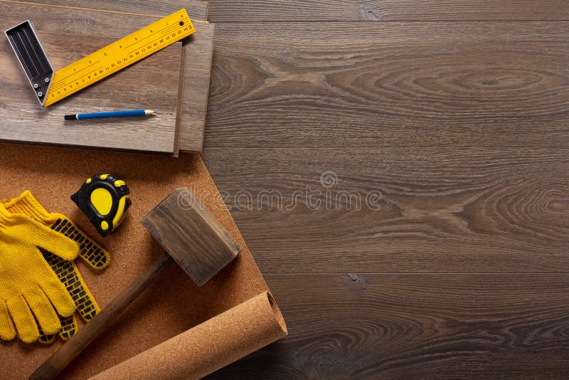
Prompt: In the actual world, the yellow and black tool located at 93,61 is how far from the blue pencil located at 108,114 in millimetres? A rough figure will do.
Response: 87 mm.

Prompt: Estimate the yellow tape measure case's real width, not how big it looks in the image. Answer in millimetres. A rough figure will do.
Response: 76 mm.

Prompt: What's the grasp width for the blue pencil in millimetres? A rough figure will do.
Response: 7 mm.

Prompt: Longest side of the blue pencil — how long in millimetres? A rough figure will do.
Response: 135 mm.

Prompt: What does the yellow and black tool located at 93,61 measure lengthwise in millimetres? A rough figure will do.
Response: 266 mm.

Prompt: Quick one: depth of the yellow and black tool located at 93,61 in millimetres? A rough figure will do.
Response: 971 mm.

